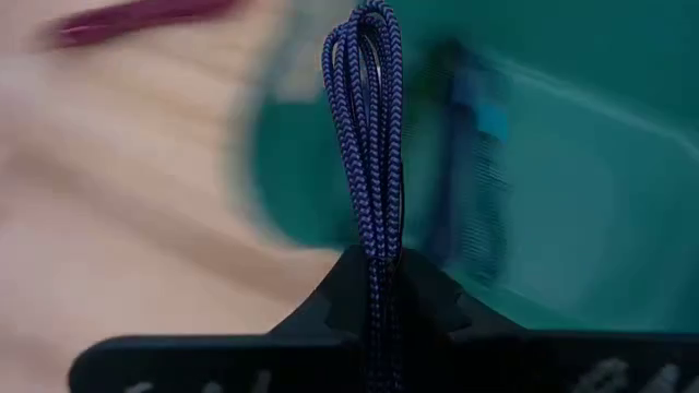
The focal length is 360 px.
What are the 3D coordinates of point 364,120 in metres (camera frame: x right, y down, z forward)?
(0.005, -0.023, 0.106)

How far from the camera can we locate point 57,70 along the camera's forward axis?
304 mm

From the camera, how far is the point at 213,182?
274mm

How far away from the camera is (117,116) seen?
0.291 meters

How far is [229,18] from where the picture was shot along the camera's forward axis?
287mm

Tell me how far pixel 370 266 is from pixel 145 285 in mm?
245

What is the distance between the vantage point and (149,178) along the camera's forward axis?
28.1 cm

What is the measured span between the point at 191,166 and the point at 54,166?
125mm

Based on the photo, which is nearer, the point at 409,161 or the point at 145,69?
the point at 409,161

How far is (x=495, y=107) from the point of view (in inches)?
9.88

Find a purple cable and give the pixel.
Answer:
(371, 130)

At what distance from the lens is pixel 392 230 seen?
3.89 inches

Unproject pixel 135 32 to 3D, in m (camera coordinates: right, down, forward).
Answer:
(-0.180, -0.141, 0.297)

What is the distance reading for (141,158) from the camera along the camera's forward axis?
28.4 centimetres

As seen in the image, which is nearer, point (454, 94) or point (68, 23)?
point (454, 94)

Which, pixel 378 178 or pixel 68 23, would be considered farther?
pixel 68 23

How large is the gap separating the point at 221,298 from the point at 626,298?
276 mm

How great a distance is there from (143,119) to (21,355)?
0.211 m
